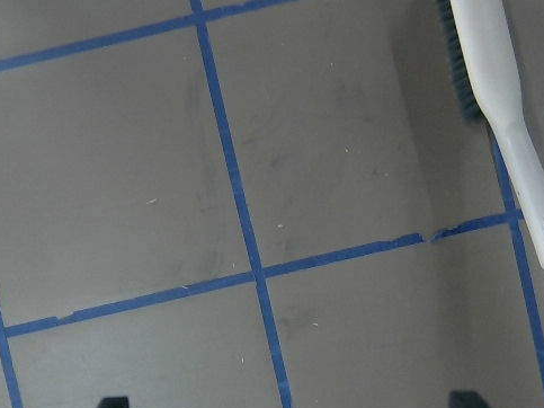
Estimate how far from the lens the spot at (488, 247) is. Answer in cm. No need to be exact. 49 centimeters
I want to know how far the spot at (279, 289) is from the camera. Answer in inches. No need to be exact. 19 inches
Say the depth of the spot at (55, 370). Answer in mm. 470 millimeters
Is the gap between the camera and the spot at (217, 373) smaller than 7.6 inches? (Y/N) N
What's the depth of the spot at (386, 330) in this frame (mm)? 482 millimeters
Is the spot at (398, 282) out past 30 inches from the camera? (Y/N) N
